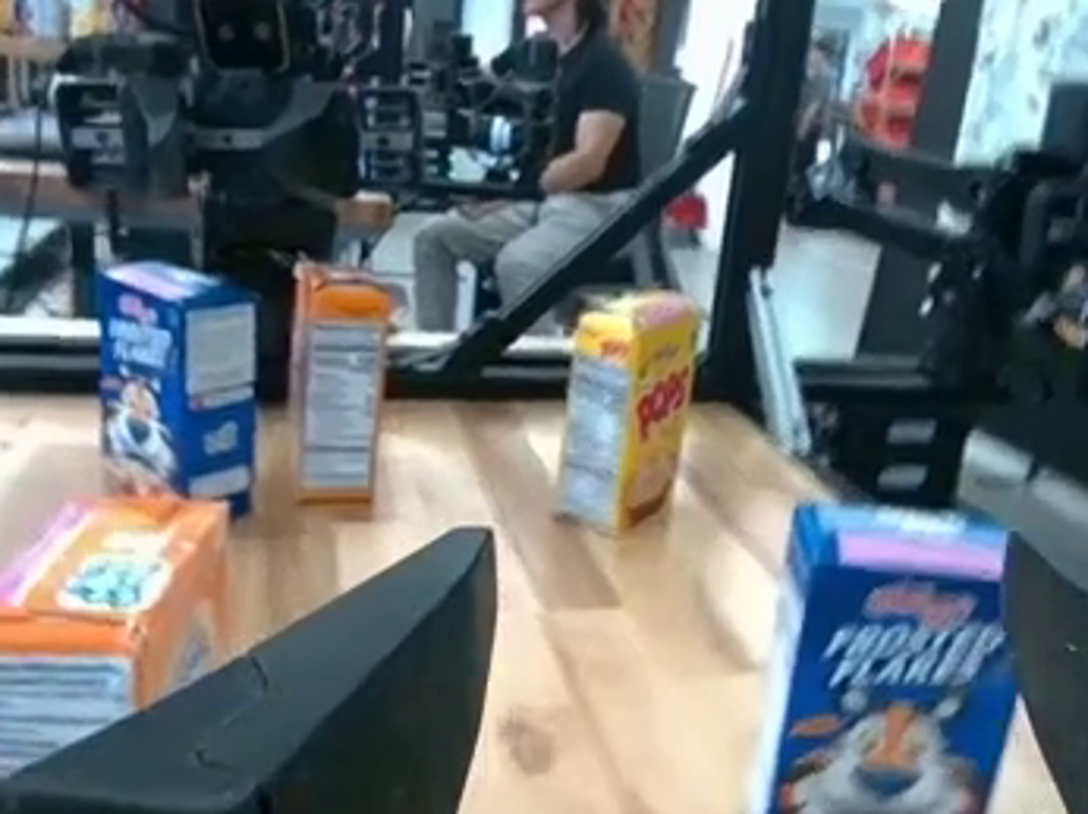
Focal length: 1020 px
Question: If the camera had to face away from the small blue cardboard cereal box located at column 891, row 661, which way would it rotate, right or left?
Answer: Left

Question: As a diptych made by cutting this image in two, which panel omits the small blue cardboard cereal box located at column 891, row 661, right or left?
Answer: Left

